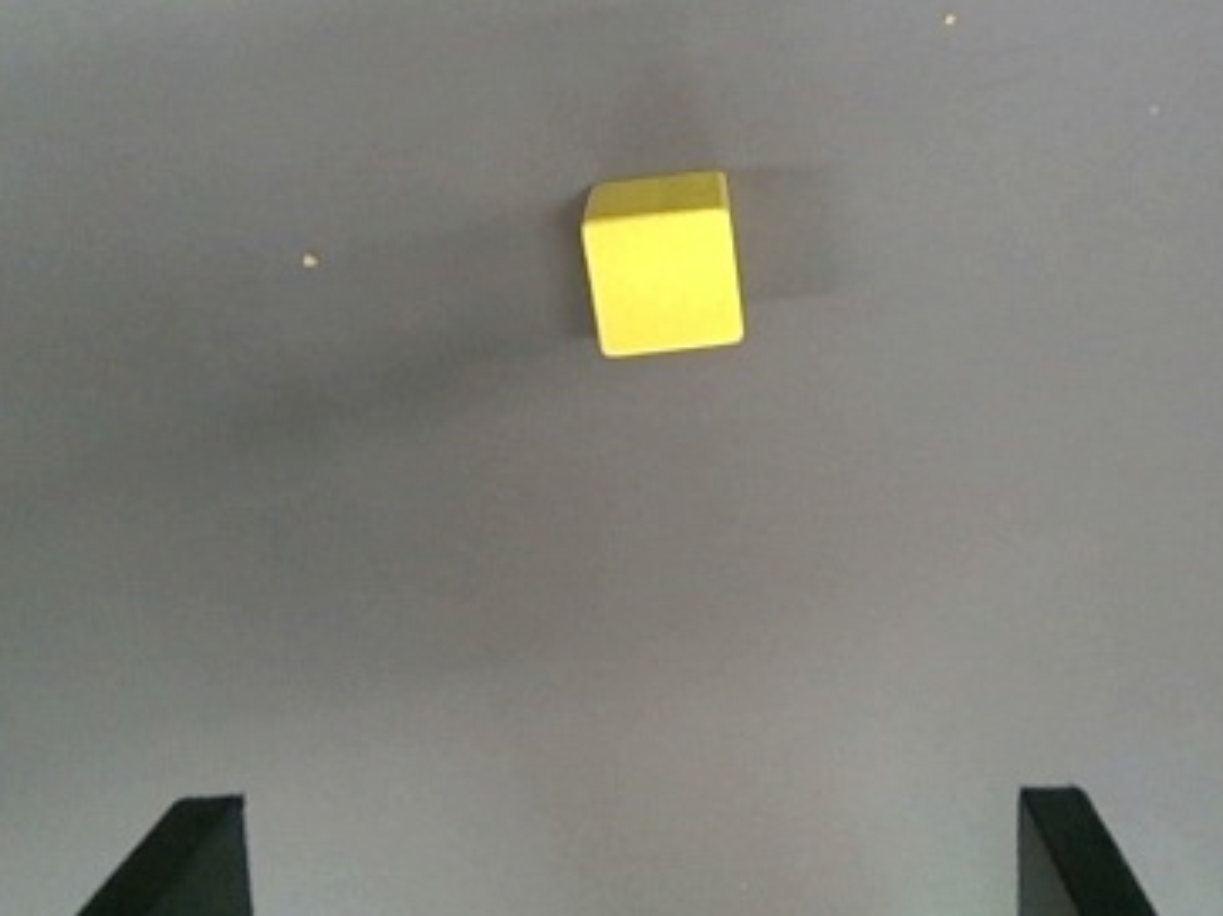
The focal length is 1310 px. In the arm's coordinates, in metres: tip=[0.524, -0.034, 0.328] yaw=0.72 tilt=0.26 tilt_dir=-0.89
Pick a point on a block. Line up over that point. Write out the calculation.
Block: pixel (660, 265)
Where the gripper would land: (688, 165)
Offset right in the picture ≈ -0.009 m
Offset up in the picture ≈ -0.024 m
Picture right, in the arm's axes = (cos(yaw), sin(yaw)) = (cos(0.72), sin(0.72)) = (0.752, 0.659)
Picture up, in the arm's axes = (-sin(yaw), cos(yaw)) = (-0.659, 0.752)
Move = offset right × picture right + offset up × picture up = -0.009 × (0.752, 0.659) + (-0.024) × (-0.659, 0.752) = (0.009, -0.024) m
Target = tip + move = (0.524, -0.034) + (0.009, -0.024) = (0.533, -0.058) m
Length of the move = √(0.009² + (-0.024)²) = 0.026 m
Lined up before moving (within 0.02 m)? 0.026 ≥ 0.02, so no
